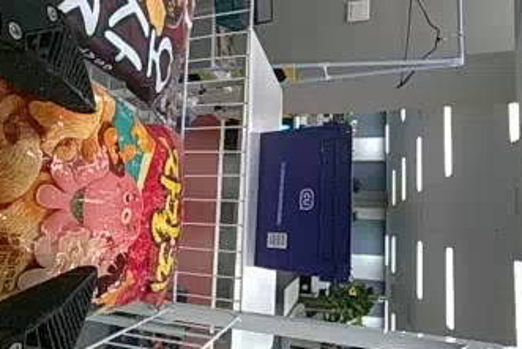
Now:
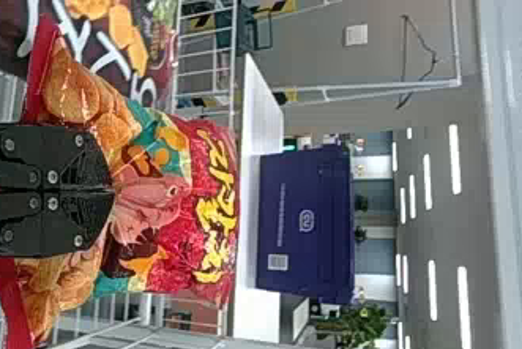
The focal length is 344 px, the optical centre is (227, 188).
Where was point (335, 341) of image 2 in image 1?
[323, 318]
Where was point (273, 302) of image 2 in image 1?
[270, 279]
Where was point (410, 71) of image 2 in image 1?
[413, 49]
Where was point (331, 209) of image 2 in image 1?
[332, 187]
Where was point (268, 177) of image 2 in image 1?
[268, 155]
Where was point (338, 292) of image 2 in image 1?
[337, 270]
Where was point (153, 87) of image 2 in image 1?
[170, 48]
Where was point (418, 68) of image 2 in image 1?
[422, 46]
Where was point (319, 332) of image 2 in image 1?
[308, 310]
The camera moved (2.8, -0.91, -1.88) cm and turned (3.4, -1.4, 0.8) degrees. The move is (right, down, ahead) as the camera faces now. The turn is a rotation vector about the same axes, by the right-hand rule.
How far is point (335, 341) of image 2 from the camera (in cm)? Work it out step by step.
Match in image 1: (323, 318)
Lens distortion: small
Corrected for the turn = (323, 318) rotated by (-3.4, 1.4, -0.8) degrees = (337, 341)
Disparity in x = 337 − 335 = 2 px, too small to triangulate
Depth ≈ 763.8 cm
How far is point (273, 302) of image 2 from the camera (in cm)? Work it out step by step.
Match in image 1: (270, 279)
Lens distortion: small
Corrected for the turn = (270, 279) rotated by (-3.4, 1.4, -0.8) degrees = (281, 301)
Disparity in x = 281 − 273 = 8 px, too small to triangulate
Depth ≈ 139.7 cm
